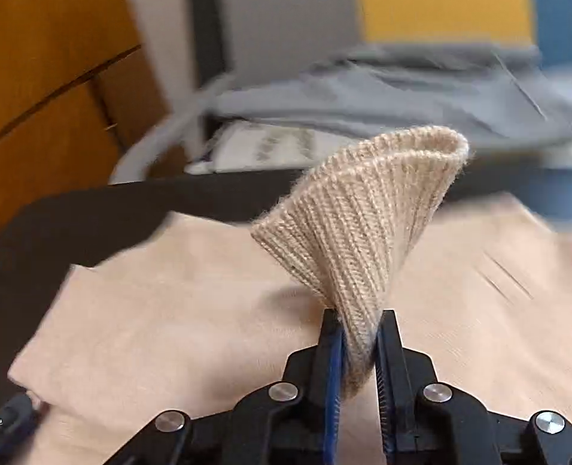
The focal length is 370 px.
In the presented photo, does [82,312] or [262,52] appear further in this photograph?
[262,52]

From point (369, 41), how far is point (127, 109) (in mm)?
873

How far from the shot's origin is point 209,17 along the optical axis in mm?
950

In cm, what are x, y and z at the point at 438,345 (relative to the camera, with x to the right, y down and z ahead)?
(7.2, 5.6, 16.3)

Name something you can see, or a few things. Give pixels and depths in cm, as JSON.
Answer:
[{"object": "beige knit sweater", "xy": [536, 341], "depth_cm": 14.6}]

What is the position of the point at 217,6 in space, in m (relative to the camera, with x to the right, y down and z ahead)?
(-0.227, -0.643, 0.922)

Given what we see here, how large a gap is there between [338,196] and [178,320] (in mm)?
159

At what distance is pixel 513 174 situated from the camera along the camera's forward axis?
0.272 meters

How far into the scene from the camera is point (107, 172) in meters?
1.137

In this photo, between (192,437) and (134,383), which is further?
(134,383)

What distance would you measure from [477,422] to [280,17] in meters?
0.935

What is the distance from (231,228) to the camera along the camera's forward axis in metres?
0.283

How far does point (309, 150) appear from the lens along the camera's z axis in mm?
613

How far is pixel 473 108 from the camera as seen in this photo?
514mm

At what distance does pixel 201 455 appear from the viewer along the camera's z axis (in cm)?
6.6

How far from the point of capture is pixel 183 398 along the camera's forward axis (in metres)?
0.173

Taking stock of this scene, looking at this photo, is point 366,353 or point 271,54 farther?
point 271,54

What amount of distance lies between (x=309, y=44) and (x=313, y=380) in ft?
2.849
